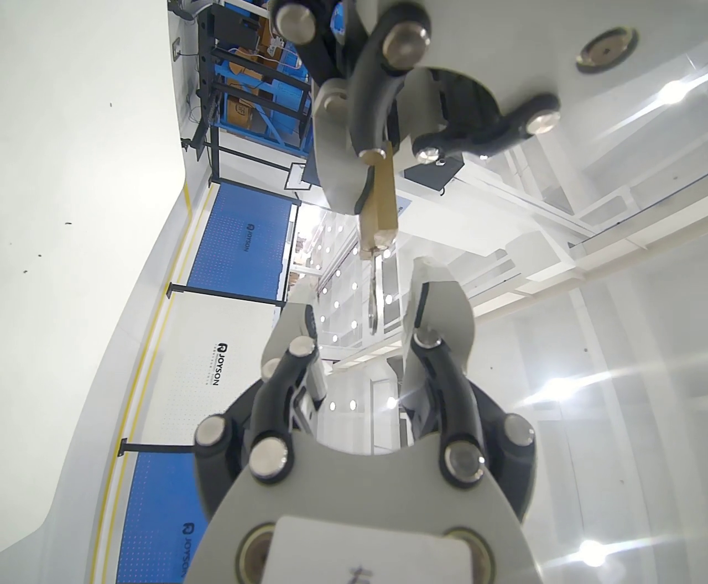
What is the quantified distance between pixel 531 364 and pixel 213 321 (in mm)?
4697

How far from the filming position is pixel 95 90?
225mm

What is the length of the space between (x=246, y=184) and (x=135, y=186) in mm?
3114

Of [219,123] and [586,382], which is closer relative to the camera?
[219,123]

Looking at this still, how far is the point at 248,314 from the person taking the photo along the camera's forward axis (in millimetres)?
2663

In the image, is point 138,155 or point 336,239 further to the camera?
point 336,239

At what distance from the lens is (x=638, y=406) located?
3065 mm

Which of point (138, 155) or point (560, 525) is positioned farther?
point (560, 525)

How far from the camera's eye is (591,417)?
3.491 metres

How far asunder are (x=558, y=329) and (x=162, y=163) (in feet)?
16.451

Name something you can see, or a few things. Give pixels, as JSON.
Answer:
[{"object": "silver key", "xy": [373, 298]}]

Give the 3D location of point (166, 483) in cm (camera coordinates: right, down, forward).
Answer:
(-160.7, 168.6, 200.1)

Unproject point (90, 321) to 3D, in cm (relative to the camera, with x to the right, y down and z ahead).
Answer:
(-36.4, 5.7, 32.7)

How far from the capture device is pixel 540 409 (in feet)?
13.333

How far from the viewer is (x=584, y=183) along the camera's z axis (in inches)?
142.81

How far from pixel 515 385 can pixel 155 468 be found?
5002 millimetres

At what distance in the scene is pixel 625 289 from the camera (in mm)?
3340

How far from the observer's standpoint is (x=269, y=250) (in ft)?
9.560
